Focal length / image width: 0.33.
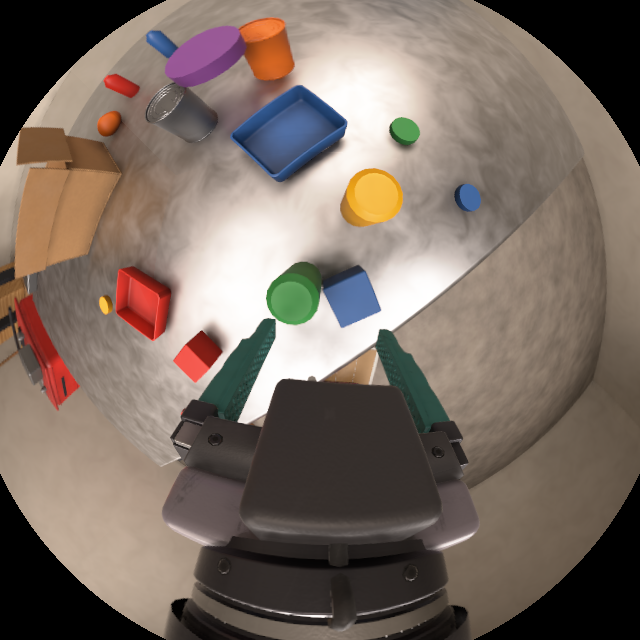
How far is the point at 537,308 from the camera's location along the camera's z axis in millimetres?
1076

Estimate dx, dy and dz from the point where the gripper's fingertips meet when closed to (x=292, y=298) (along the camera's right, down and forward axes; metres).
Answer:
(-0.029, -0.029, 0.012)

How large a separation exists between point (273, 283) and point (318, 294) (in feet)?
0.131

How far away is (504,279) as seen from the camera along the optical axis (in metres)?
1.023

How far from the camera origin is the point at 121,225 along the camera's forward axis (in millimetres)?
234

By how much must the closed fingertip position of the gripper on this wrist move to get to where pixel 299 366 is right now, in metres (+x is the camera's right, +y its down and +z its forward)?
(-0.037, 0.060, 0.151)

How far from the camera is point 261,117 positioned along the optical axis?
0.169m

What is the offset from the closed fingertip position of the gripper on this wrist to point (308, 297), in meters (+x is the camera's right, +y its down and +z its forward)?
(-0.015, -0.029, 0.011)

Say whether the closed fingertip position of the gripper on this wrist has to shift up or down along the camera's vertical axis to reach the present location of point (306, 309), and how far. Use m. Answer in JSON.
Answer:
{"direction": "up", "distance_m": 0.020}

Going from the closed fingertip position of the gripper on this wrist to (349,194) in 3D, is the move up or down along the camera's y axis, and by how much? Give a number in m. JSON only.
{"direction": "up", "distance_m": 0.110}

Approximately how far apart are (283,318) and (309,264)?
0.090m

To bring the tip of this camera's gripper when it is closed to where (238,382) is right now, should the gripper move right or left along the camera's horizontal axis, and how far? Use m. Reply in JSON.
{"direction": "left", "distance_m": 0.043}

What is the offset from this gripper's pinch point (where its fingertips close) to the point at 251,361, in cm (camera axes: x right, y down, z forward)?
(-4.2, 1.2, -6.0)

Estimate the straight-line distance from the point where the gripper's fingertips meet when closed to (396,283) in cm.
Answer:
14.8

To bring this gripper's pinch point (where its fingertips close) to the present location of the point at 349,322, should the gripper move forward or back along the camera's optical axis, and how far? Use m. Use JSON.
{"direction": "forward", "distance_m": 0.067}

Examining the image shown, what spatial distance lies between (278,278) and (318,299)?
39mm

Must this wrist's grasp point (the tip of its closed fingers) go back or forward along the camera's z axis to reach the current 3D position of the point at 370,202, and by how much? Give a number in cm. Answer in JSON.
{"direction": "back", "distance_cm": 2.1}

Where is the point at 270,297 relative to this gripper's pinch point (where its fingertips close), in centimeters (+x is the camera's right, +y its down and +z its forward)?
(-4.8, -3.0, 1.3)

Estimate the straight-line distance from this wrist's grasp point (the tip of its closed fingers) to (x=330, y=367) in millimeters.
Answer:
162

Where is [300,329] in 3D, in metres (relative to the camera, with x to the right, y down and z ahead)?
(-0.027, 0.013, 0.296)
